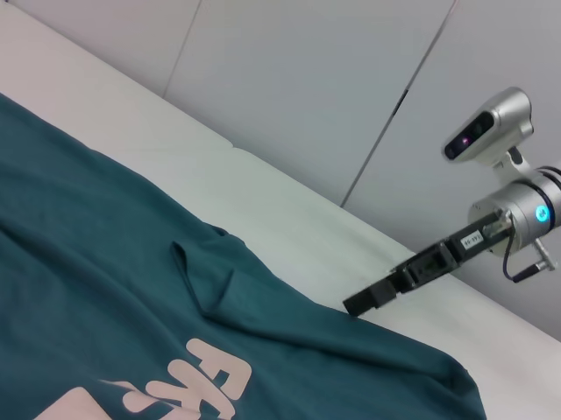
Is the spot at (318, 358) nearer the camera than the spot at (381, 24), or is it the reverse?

The spot at (318, 358).

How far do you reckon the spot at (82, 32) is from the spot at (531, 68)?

75.8 cm.

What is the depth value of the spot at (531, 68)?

72.7 cm.

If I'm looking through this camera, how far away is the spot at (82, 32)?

99.0 cm.

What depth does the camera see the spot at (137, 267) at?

40.1 cm.

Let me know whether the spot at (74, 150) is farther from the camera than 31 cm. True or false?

True.

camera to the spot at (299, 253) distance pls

58.3 cm.

